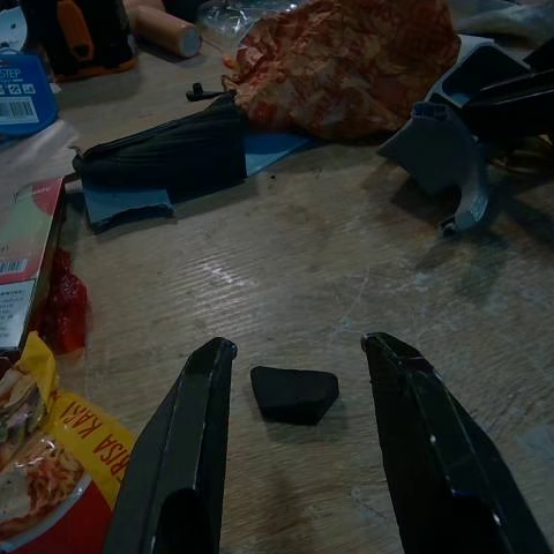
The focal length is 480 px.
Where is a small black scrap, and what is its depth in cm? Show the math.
Position in the image: (297, 397)
Edge pixels: (254, 393), (335, 400)
Size in pixels = √((335 − 254)² + (400 − 393)²) = 81 px
Actual size ≈ 3.0 cm
Distance from the camera = focal length × actual size ÷ size in pixels = 480 × 3.0 ÷ 81 = 17.8 cm
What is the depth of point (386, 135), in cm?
30.4
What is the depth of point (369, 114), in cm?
28.9
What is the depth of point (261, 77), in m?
0.310
